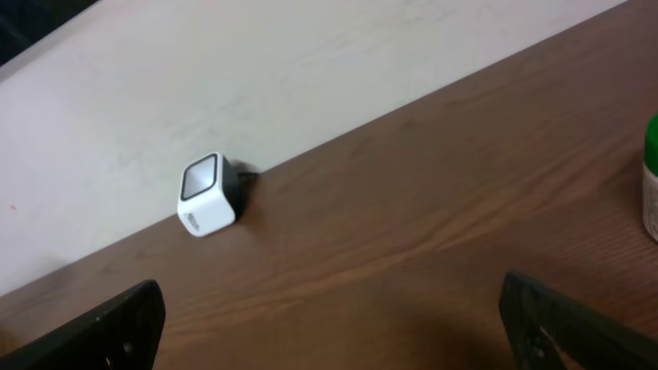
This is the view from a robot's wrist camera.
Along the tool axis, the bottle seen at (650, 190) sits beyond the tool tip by 11.4 cm.
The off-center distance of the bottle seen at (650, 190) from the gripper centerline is 20.0 cm to the right.
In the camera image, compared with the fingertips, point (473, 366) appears lower.
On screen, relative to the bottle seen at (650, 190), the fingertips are lower.
